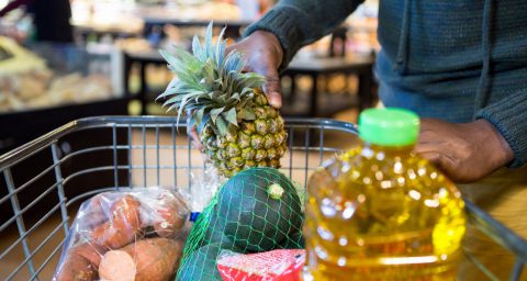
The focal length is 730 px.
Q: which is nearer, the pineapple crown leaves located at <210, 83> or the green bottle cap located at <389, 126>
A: The closer one is the green bottle cap.
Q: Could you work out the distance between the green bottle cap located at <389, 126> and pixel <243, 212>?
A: Approximately 249 mm.
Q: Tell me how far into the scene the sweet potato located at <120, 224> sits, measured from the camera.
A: Close to 835 mm.
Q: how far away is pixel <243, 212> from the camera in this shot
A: Somewhere near 797 mm.
